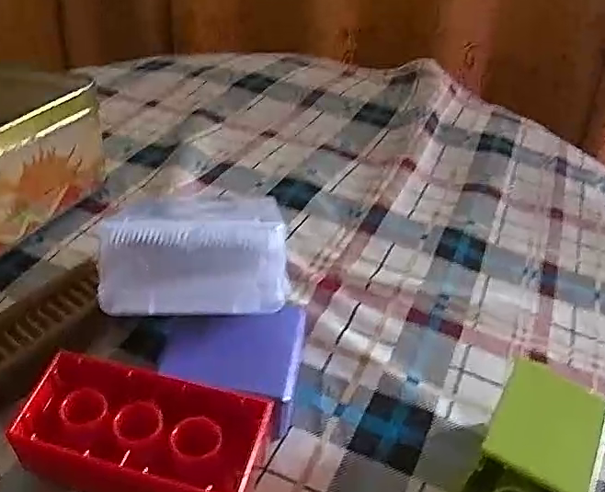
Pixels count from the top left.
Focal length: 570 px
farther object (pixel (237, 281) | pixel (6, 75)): pixel (6, 75)
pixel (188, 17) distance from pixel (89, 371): 595 millimetres
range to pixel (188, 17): 641 millimetres
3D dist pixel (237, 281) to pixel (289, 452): 50 millimetres
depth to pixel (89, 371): 141 millimetres
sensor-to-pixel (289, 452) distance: 151 millimetres
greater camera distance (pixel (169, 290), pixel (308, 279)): pixel (308, 279)
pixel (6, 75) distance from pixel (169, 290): 200 millimetres
